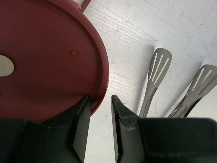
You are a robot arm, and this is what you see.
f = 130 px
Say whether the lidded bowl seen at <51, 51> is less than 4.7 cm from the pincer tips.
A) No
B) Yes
A)
